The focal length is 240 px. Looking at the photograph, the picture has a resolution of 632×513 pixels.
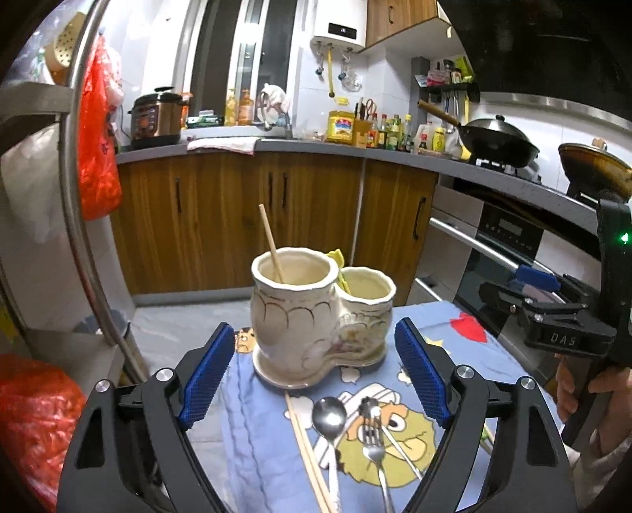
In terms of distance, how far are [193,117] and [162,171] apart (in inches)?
26.90

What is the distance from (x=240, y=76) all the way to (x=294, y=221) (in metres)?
1.164

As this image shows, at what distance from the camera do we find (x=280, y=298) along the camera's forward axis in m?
0.210

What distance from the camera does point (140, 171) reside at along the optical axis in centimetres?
77.1

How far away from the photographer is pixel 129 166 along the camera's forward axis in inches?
29.08

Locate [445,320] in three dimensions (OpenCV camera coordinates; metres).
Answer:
(0.243, 0.112, 0.402)

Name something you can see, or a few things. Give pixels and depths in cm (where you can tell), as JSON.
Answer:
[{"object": "wooden chopstick", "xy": [272, 248]}, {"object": "steel fork", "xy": [373, 438], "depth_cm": 21.1}, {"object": "taller pot", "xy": [294, 315], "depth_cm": 21.4}, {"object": "blue cartoon-print cloth", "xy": [434, 331], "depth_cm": 37.5}, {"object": "steel spoon", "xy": [328, 414], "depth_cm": 23.0}]

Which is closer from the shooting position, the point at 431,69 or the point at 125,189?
the point at 125,189

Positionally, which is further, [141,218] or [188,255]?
[188,255]

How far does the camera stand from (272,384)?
0.271 meters

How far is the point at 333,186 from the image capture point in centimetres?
109.1

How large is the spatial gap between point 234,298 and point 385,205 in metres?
0.864

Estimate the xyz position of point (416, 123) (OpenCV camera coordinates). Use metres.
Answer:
(0.636, -0.869, 1.264)

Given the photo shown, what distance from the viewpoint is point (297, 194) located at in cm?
105.9

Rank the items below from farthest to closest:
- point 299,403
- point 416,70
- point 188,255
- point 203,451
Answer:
point 416,70
point 188,255
point 203,451
point 299,403

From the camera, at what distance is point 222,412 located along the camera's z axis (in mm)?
227

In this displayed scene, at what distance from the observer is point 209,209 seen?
958 mm

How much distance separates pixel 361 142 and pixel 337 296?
138.5cm
